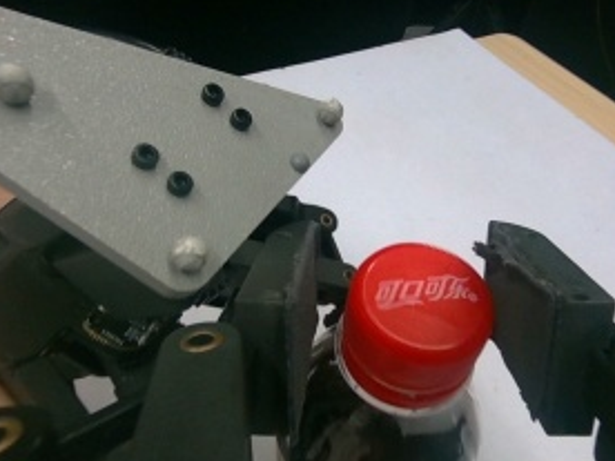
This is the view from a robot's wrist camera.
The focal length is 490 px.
Q: how far is the red cap seen at <415, 324> from the surface at <435, 203> in real life
In meters, please. No need to be exact.
A: My estimate is 0.30 metres.
Q: The surface at <457, 252> is how far from the camera? In meters, please. No need to be exact.
A: 0.35 metres, roughly.
Q: Is the surface at <344, 437> more in the foreground than the surface at <223, 148>? Answer yes or no.
A: no
Q: Distance of the red cap seen at <415, 324> from camera < 0.06 metres? Answer yes or no.
A: no
